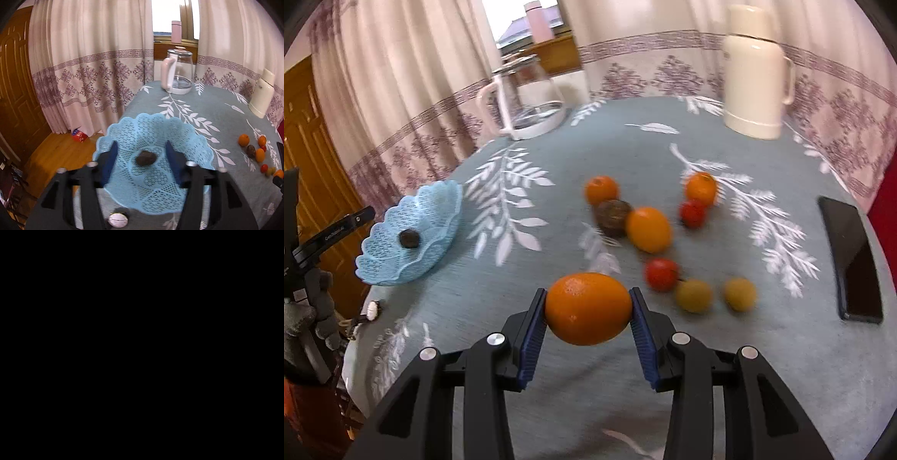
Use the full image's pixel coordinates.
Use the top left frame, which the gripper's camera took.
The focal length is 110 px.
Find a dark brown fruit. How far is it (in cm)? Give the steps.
Location: (145, 158)
Opposite edges: (135, 158), (157, 158)
Apparent size = 157 − 135 = 22 px
Physical size ≈ 4.2 cm
Depth = focal length × physical size / apparent size = 110 × 4.2 / 22 = 21.0 cm
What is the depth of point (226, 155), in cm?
20.5
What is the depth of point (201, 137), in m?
0.204
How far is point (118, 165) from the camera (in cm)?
19.2
